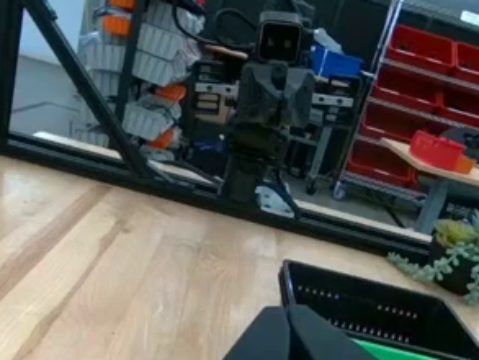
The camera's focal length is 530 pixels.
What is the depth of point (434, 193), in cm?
285.2
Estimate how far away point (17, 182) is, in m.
0.665
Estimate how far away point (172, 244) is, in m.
0.603
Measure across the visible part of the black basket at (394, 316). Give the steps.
Actual size: about 15.6 cm
Opposite edges: (282, 289), (472, 336)
Apparent size = sqrt((472 - 282)^2 + (336 - 289)^2) = 196 px
